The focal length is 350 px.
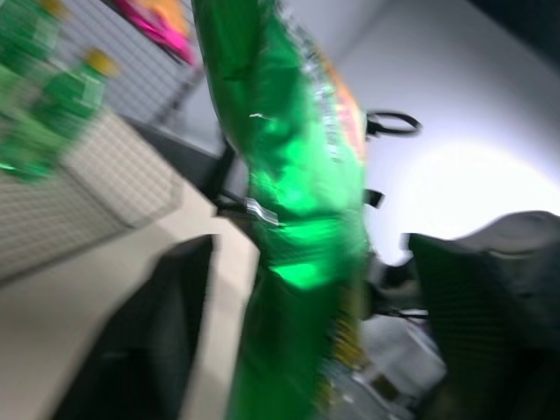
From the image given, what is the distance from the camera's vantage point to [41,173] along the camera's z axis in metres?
0.371

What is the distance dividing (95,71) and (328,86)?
327mm

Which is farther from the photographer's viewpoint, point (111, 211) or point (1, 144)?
point (111, 211)

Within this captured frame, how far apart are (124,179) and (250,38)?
53.0cm

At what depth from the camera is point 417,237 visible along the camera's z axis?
0.328 feet

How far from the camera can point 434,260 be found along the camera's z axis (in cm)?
9.2

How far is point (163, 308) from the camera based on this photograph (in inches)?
2.71

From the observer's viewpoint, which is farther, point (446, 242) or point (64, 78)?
point (64, 78)

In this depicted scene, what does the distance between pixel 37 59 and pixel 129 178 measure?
0.259 m

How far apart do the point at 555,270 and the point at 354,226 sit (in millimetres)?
243

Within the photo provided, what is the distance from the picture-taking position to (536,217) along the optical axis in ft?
1.057

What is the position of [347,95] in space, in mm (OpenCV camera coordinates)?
(22, -37, 113)

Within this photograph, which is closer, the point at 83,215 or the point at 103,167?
the point at 83,215

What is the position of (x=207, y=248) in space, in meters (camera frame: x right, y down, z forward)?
(-0.020, 0.010, 0.094)

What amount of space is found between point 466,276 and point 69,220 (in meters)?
0.408

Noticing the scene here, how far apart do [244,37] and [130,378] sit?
0.293 ft

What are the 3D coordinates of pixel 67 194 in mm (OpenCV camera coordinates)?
(-255, -19, 413)

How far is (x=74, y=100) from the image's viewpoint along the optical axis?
34.1 centimetres

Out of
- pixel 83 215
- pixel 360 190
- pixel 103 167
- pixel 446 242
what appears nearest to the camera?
pixel 446 242

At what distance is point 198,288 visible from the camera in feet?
0.289

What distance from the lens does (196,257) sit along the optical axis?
8.8 cm

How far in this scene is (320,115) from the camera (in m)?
0.106

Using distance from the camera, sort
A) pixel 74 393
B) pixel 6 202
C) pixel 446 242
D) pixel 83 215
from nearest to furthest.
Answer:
pixel 74 393 → pixel 446 242 → pixel 6 202 → pixel 83 215
